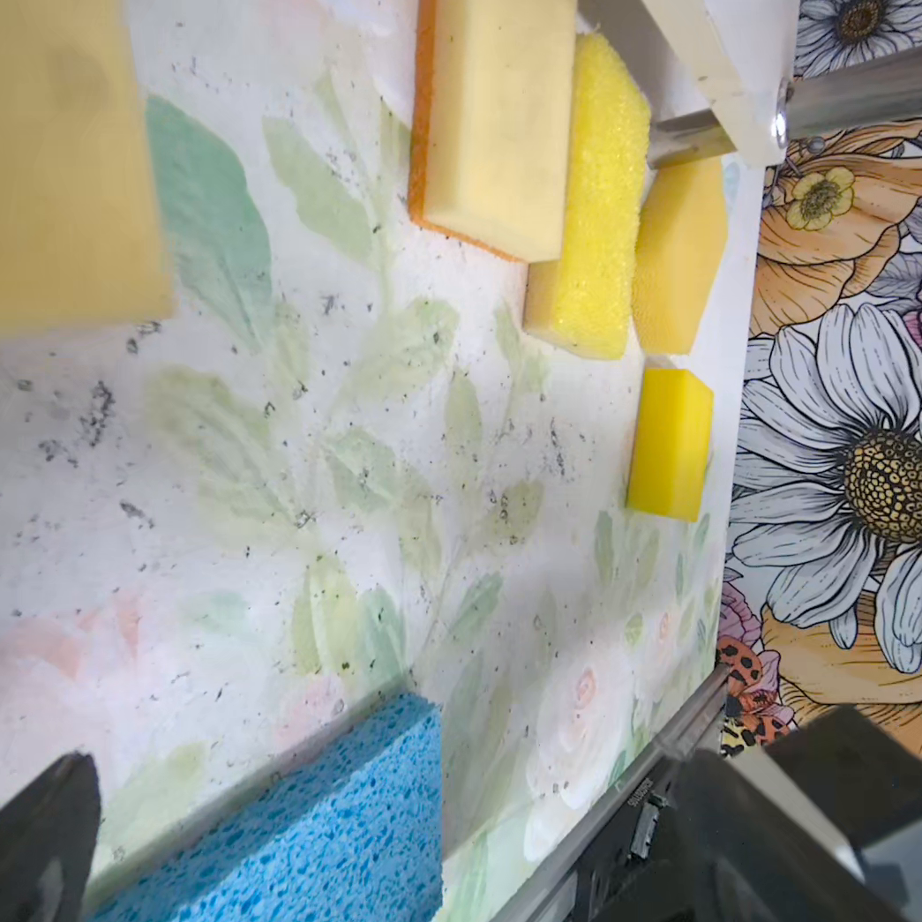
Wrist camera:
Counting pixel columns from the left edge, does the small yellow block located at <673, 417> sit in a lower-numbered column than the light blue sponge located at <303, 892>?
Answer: no
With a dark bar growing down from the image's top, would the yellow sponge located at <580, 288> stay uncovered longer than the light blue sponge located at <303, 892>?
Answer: no
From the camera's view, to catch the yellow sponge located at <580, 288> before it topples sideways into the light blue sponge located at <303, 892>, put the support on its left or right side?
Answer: left
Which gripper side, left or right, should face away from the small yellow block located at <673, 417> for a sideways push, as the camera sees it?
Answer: left
